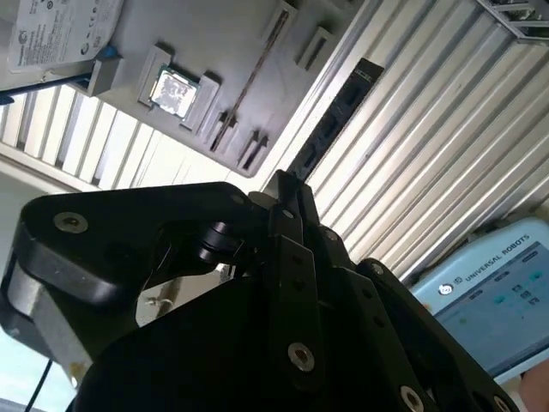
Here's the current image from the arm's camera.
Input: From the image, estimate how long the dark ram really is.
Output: 2.2 in
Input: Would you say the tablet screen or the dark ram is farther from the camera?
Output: the tablet screen
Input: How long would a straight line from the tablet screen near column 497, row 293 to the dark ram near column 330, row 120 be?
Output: 13.3 in
